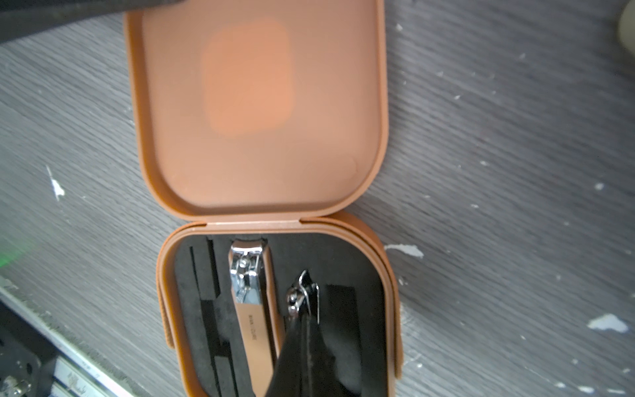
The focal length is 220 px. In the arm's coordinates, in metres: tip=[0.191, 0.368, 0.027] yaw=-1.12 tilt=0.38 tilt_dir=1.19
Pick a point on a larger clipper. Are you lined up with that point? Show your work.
Larger clipper: pixel (250, 303)
Going straight down, the gripper lands at: (319, 303)
Offset right in the picture ≈ -0.026 m
Offset up in the picture ≈ 0.009 m
Picture right, in the arm's axes = (cos(yaw), sin(yaw)) = (cos(-1.12), sin(-1.12)) = (0.436, -0.900)
Picture up, in the arm's axes = (-sin(yaw), cos(yaw)) = (0.900, 0.436)
Move = offset right × picture right + offset up × picture up = -0.026 × (0.436, -0.900) + 0.009 × (0.900, 0.436) = (-0.003, 0.027) m
New position = tip + move = (0.191, 0.368) + (-0.003, 0.027) = (0.188, 0.395) m
Distance to move = √((-0.003)² + 0.027²) = 0.027 m
Lined up (within 0.02 m)? 0.027 ≥ 0.02, so no
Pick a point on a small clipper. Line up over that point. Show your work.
Small clipper: pixel (302, 292)
Going straight down, the gripper lands at: (319, 303)
Offset right in the picture ≈ -0.003 m
Offset up in the picture ≈ 0.017 m
Picture right, in the arm's axes = (cos(yaw), sin(yaw)) = (cos(-1.12), sin(-1.12)) = (0.436, -0.900)
Picture up, in the arm's axes = (-sin(yaw), cos(yaw)) = (0.900, 0.436)
Move = offset right × picture right + offset up × picture up = -0.003 × (0.436, -0.900) + 0.017 × (0.900, 0.436) = (0.014, 0.010) m
New position = tip + move = (0.191, 0.368) + (0.014, 0.010) = (0.205, 0.378) m
Distance to move = √(0.014² + 0.010²) = 0.017 m
Lined up before moving (within 0.02 m)? 0.017 < 0.02, so yes
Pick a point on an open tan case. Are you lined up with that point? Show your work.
Open tan case: pixel (261, 113)
Going straight down, the gripper lands at: (319, 303)
Offset right in the picture ≈ -0.023 m
Offset up in the picture ≈ 0.082 m
Picture right, in the arm's axes = (cos(yaw), sin(yaw)) = (cos(-1.12), sin(-1.12)) = (0.436, -0.900)
Picture up, in the arm's axes = (-sin(yaw), cos(yaw)) = (0.900, 0.436)
Move = offset right × picture right + offset up × picture up = -0.023 × (0.436, -0.900) + 0.082 × (0.900, 0.436) = (0.064, 0.056) m
New position = tip + move = (0.191, 0.368) + (0.064, 0.056) = (0.255, 0.424) m
Distance to move = √(0.064² + 0.056²) = 0.085 m
Lined up (within 0.02 m)? 0.085 ≥ 0.02, so no
